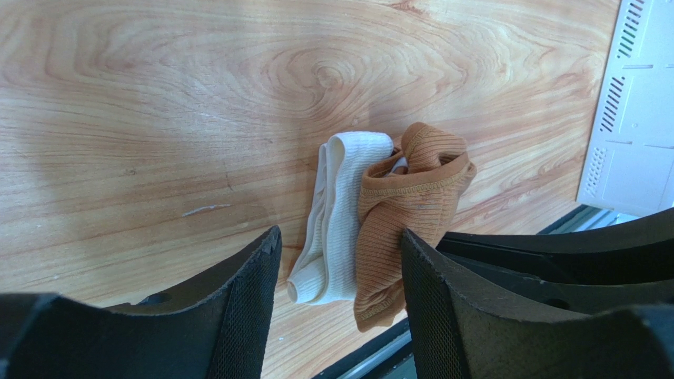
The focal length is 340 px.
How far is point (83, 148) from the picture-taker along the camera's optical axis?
0.105 metres

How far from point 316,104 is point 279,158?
0.030 metres

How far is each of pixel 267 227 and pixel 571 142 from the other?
364 mm

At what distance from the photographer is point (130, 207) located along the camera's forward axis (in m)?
0.117

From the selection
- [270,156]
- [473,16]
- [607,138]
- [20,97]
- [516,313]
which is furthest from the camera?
[607,138]

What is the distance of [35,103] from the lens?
9.6 cm

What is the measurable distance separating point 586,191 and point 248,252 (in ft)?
1.498

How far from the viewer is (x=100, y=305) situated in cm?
11.9

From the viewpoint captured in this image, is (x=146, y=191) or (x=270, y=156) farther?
(x=270, y=156)

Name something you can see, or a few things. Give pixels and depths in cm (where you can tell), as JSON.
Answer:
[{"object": "underwear", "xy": [407, 205], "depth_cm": 14.1}, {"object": "cream-white band", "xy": [340, 205]}]

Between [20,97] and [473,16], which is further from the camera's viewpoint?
[473,16]

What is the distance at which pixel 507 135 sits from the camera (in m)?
0.276

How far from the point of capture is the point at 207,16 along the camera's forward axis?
118 millimetres

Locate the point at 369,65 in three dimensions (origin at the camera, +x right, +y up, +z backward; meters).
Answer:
(0.014, 0.063, -0.168)

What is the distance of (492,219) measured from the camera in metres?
0.296

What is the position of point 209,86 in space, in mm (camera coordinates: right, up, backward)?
(-48, 39, -124)

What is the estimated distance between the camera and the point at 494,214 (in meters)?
0.296

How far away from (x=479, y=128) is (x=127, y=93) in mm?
218
